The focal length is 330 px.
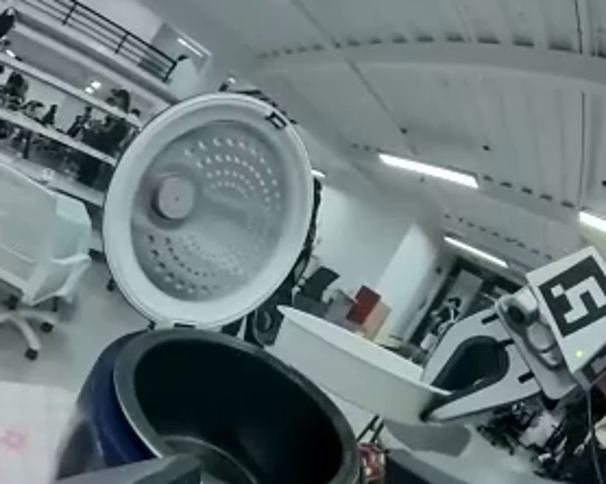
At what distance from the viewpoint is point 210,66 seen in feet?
11.69

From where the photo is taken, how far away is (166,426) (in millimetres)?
335

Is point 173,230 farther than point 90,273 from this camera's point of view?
No

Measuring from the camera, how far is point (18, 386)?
0.36 metres

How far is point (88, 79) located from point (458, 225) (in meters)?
5.17

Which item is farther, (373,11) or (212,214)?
(373,11)

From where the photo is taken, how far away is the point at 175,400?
338 mm

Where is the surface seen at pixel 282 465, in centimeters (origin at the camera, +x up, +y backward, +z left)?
(-26.1, -33.2, 2.3)

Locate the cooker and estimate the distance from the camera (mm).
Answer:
(245, 463), 352 mm

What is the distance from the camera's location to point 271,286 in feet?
1.50

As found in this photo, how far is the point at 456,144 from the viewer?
11.552ft

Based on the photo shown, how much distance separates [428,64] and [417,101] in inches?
36.51

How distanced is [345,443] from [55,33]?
3782mm

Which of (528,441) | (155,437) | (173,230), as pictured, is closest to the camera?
(155,437)

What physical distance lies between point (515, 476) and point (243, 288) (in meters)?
0.40

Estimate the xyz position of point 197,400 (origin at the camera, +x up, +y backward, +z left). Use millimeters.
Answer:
(-188, -355, 127)

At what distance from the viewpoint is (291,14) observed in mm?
2786

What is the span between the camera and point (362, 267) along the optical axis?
16.588 ft
